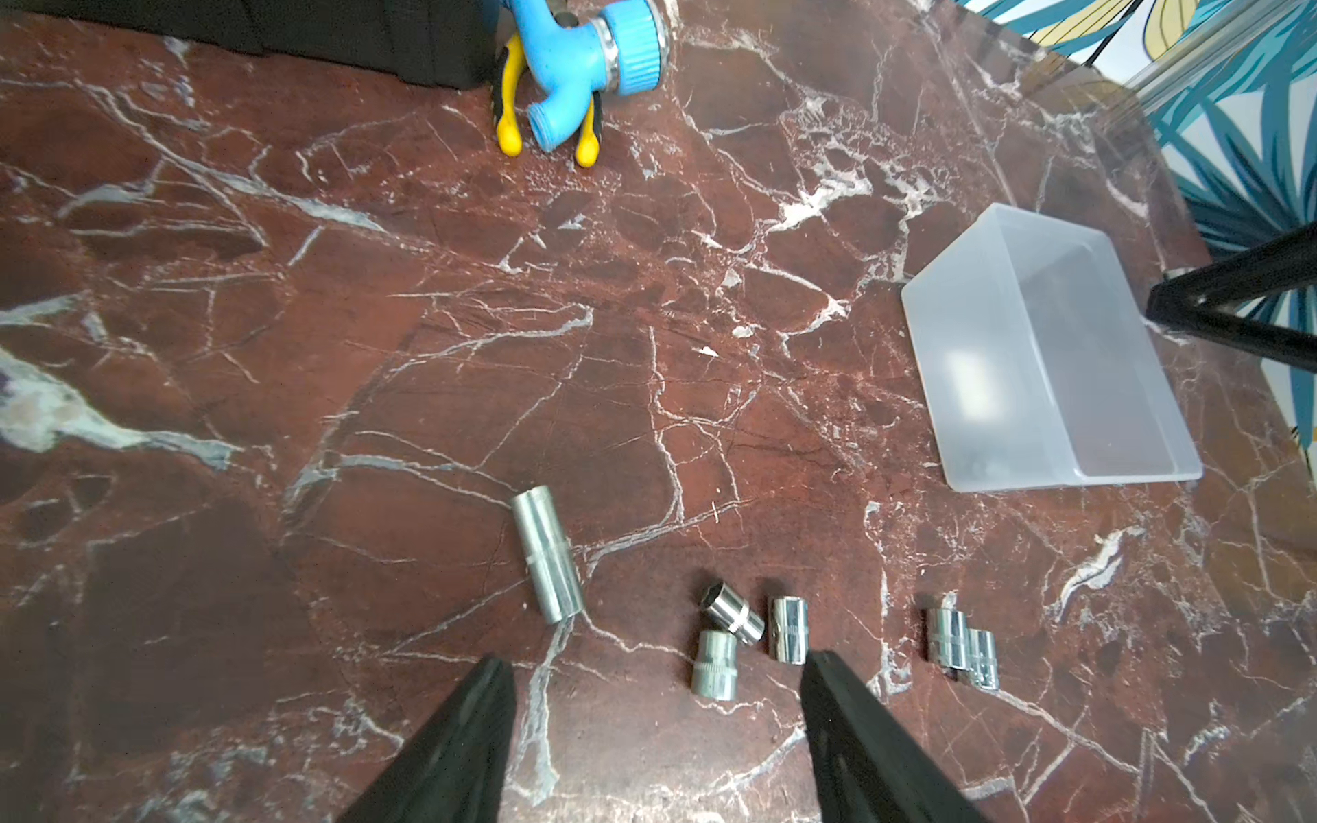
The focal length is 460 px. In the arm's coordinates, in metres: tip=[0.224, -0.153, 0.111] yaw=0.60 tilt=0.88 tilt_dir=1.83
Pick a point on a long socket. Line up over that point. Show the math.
Long socket: at (546, 562)
Where the gripper would land: (561, 631)
Error right in the image ≈ -0.009 m
Error up in the image ≈ 0.023 m
Image right, in the arm's axes = (cos(yaw), sin(yaw)) = (cos(0.60), sin(0.60)) = (0.825, 0.565)
Image up, in the arm's axes = (-sin(yaw), cos(yaw)) = (-0.565, 0.825)
Move = error right * image right + error up * image up = -0.009 * (0.825, 0.565) + 0.023 * (-0.565, 0.825) = (-0.020, 0.014) m
Goal = tip + move = (0.224, -0.153) + (-0.020, 0.014) = (0.204, -0.139) m
Distance to move = sqrt((-0.020)^2 + 0.014^2) = 0.024 m
Already lined up (within 0.02 m)? 0.024 >= 0.02, so no
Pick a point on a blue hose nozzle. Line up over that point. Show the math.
Blue hose nozzle: at (584, 58)
Where the gripper would land: (561, 631)
Error right in the image ≈ -0.011 m (measured parallel to the ground, though from here the point appears right of the landing spot)
Error up in the image ≈ 0.245 m
Image right, in the arm's axes = (cos(yaw), sin(yaw)) = (cos(0.60), sin(0.60)) = (0.825, 0.565)
Image up, in the arm's axes = (-sin(yaw), cos(yaw)) = (-0.565, 0.825)
Move = error right * image right + error up * image up = -0.011 * (0.825, 0.565) + 0.245 * (-0.565, 0.825) = (-0.147, 0.196) m
Goal = tip + move = (0.224, -0.153) + (-0.147, 0.196) = (0.077, 0.043) m
Distance to move = sqrt((-0.147)^2 + 0.196^2) = 0.245 m
Already lined up (within 0.02 m)? 0.245 >= 0.02, so no
